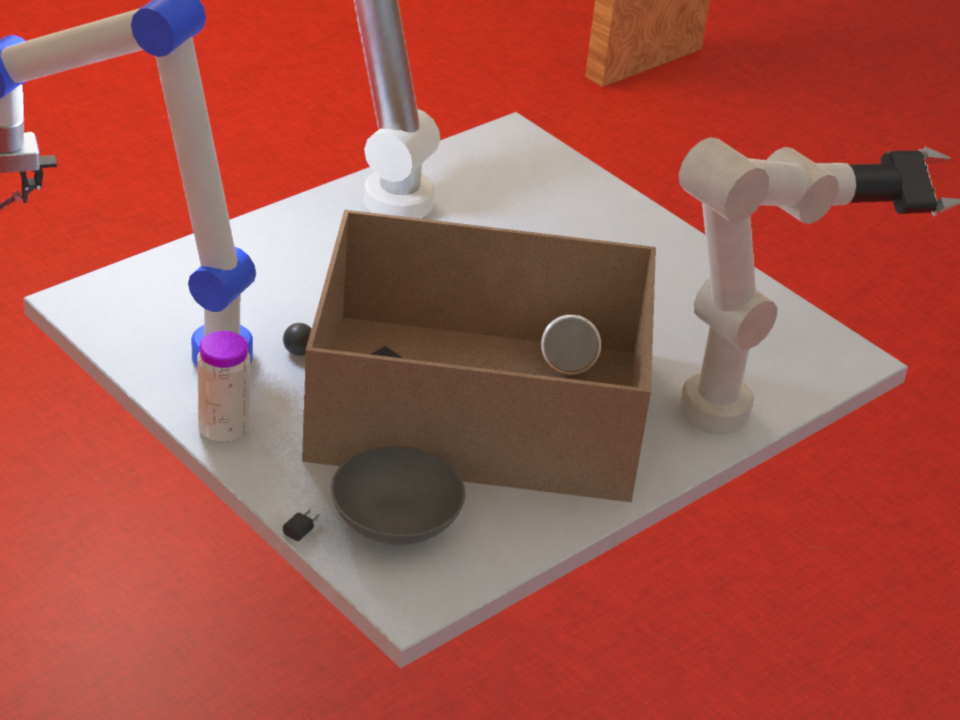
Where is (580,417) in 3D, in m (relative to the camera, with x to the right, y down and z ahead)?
(0.117, 0.067, 2.241)

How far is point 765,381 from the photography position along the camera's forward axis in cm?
252.4

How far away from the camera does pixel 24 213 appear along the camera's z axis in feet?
13.167

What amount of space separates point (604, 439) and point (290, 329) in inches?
18.06

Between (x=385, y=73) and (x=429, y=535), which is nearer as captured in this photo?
(x=429, y=535)

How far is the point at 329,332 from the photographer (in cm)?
240.1

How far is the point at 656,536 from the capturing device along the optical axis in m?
3.387

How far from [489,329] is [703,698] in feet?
2.865

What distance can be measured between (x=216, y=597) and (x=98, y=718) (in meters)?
0.313

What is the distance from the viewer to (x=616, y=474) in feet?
7.507

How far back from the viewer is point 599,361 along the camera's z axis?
2.523m

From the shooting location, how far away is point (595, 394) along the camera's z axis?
2.218 metres

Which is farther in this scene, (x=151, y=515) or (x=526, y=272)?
(x=151, y=515)

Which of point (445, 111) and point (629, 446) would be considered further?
point (445, 111)

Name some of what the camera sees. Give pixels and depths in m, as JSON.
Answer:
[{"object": "jar", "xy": [571, 344], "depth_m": 2.357}, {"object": "ball", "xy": [296, 338], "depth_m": 2.456}]

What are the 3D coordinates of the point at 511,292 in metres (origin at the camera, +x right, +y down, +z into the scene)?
(0.041, -0.088, 2.503)

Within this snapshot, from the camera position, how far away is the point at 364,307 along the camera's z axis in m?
2.539

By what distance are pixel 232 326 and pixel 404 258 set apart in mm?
242
